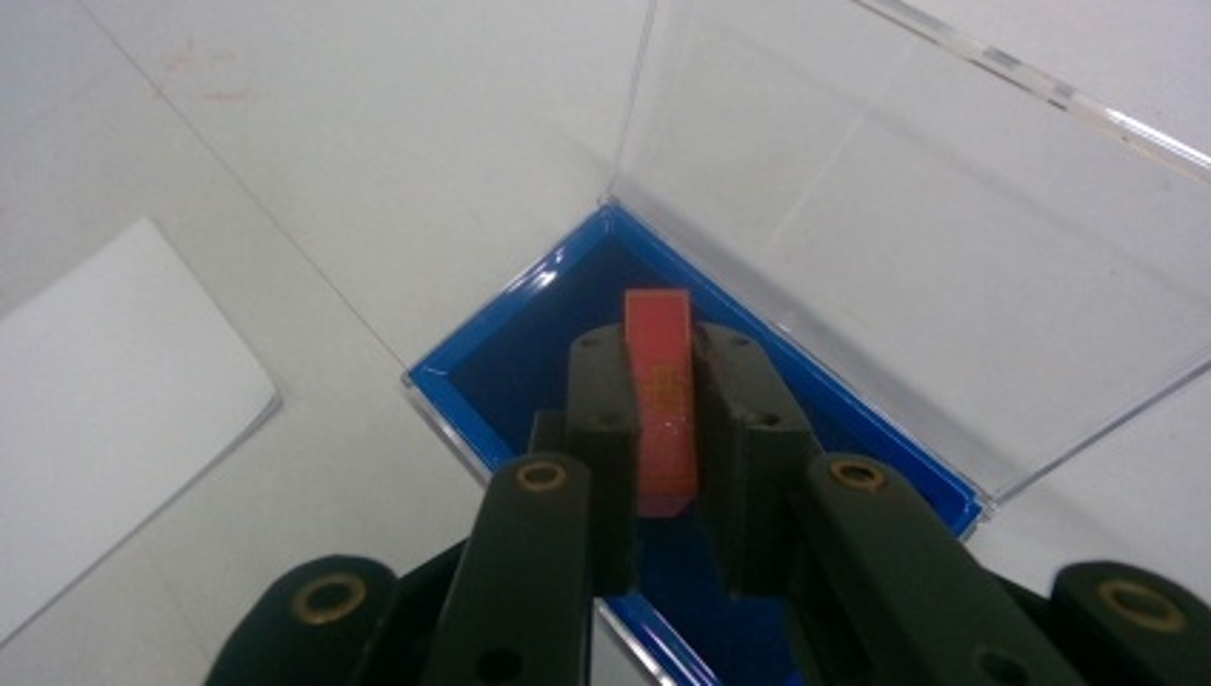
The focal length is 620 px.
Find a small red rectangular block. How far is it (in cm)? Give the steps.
Pixel: (658, 324)
Endpoints: (657, 289), (665, 514)
Size in the image = sqrt((665 - 657)^2 + (514 - 289)^2) = 225 px
Actual size ≈ 3.8 cm
Distance = focal length * actual size / size in the image = 620 * 3.8 / 225 = 10.5 cm
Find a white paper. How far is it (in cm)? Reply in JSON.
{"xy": [135, 387], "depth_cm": 20.6}
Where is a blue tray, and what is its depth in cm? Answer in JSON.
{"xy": [489, 378], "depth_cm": 17.7}
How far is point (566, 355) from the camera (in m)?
0.18
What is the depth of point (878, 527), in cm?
6.2
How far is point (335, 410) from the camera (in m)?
0.20
